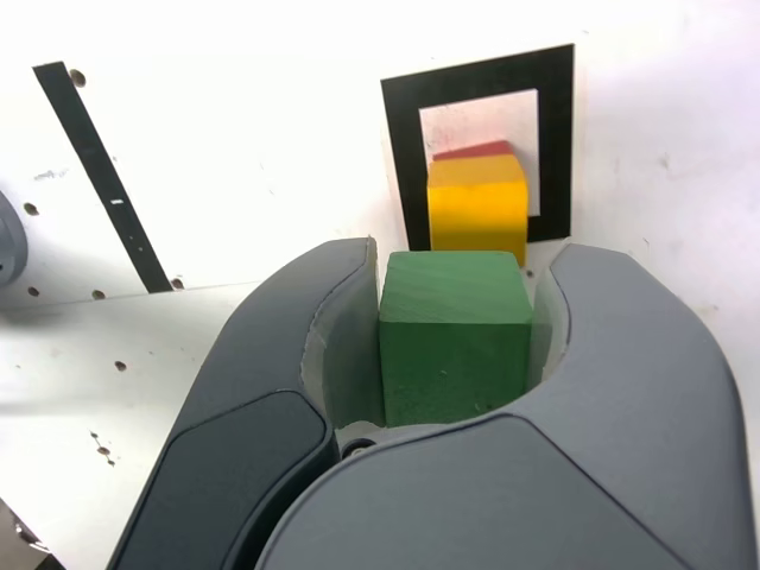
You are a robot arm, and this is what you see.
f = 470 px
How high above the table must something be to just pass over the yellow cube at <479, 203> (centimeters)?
8.1
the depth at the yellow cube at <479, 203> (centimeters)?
19.0
